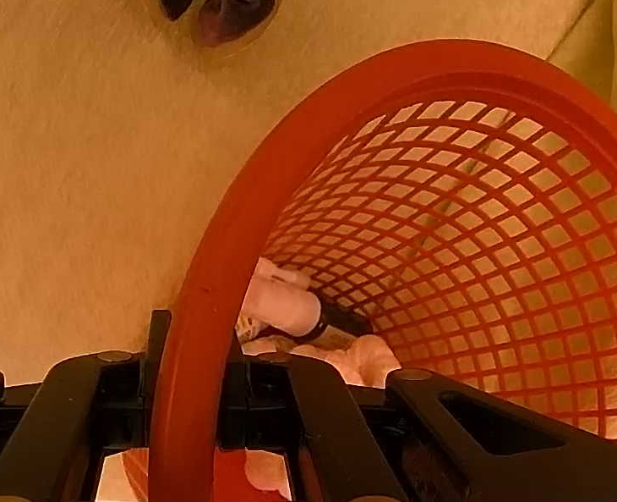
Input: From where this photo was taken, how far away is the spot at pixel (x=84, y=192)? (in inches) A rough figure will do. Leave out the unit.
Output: 10
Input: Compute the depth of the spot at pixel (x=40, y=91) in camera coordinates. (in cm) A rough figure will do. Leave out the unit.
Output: 22
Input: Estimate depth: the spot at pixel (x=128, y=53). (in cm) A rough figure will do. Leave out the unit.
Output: 24
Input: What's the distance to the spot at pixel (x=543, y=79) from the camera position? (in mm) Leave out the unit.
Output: 146
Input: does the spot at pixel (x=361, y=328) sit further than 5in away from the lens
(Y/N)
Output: Y
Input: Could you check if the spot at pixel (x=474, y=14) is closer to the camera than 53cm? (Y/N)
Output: Y
